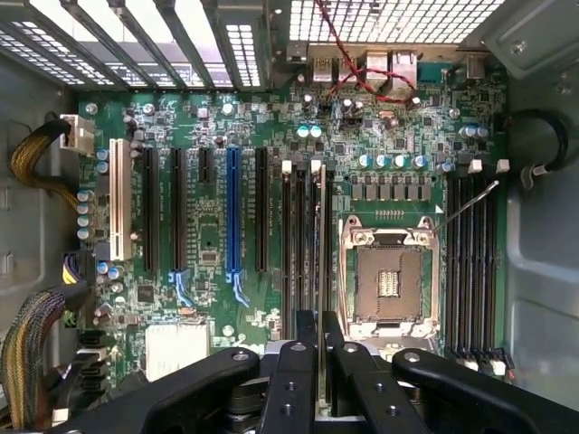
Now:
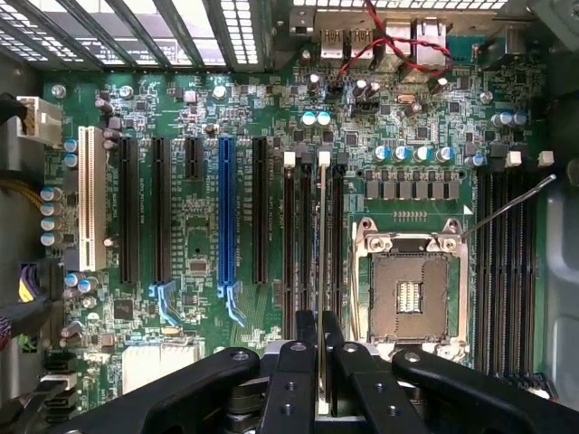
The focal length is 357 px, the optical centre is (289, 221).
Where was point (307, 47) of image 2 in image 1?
[301, 71]
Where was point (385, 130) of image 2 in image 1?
[368, 141]
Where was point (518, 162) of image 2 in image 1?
[479, 168]
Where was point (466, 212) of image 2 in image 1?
[437, 210]
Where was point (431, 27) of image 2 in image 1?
[405, 57]
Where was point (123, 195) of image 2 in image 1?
[147, 197]
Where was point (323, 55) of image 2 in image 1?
[315, 79]
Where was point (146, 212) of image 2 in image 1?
[165, 210]
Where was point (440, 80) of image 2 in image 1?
[414, 100]
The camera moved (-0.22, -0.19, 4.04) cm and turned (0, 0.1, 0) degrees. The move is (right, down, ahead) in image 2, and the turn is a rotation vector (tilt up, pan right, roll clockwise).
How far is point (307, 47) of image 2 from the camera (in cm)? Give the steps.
Same point in image 1: (301, 71)
Lens distortion: small
Corrected for the turn = (301, 71) rotated by (0, -0.1, 0) degrees = (300, 71)
Disparity in y = 71 - 47 = 24 px
Pixels from centre = 71 - 221 = -150 px
Depth = (focal length · move down - pixels from centre · move ahead) / disparity = (357 · (-0.19) - (-150) · 4.04) / 24 = (-67.83 - (-606)) / 24 = 538.17 / 24 = 22.4 cm
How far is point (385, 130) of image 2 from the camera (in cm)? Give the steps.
Same point in image 1: (368, 141)
Lens distortion: small
Corrected for the turn = (368, 141) rotated by (0, -0.1, 0) degrees = (367, 141)
Disparity in x = 367 - 385 = -18 px
Pixels from centre = 367 - 289 = 78 px
Depth = (focal length · move right - pixels from centre · move ahead) / disparity = (357 · (-0.22) - 78 · 4.04) / (-18) = (-78.54 - 315.12) / (-18) = -393.66 / (-18) = 21.9 cm
